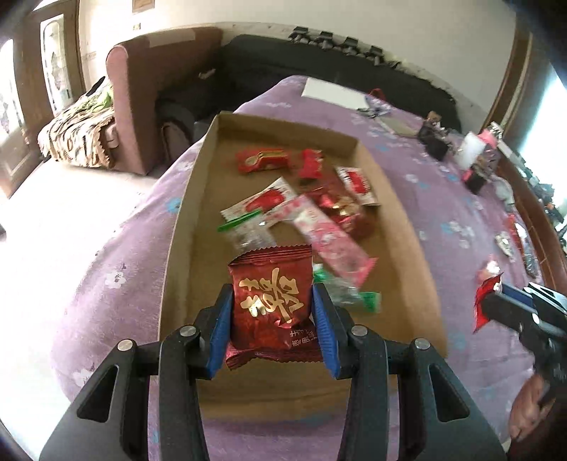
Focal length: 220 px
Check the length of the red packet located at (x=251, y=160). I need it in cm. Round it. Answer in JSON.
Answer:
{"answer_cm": 6}
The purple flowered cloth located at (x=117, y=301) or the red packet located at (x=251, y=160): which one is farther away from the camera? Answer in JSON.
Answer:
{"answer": "red packet"}
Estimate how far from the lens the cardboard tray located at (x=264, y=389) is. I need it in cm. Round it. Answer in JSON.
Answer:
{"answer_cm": 12}
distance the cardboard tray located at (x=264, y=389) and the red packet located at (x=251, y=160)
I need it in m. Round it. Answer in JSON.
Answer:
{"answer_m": 0.21}
